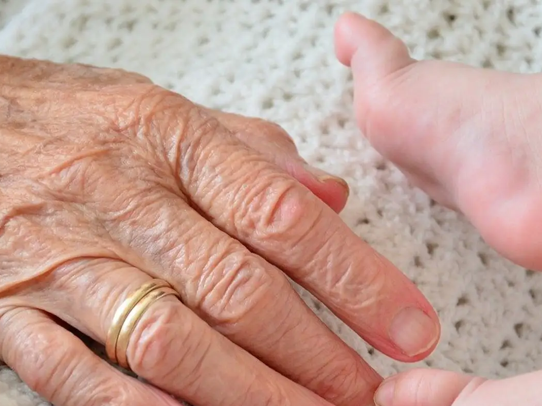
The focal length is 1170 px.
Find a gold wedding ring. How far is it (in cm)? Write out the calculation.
Location: (132, 318)
Edges: (108, 359), (159, 279)
Apparent span = √((159 - 108)² + (359 - 279)²) = 95 px
Physical span ≈ 2.1 cm
Distance = focal length · physical span / apparent span = 1170 · 2.1 / 95 = 25.9 cm
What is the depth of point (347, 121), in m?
0.33
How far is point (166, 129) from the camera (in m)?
0.28
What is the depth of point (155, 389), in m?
0.26
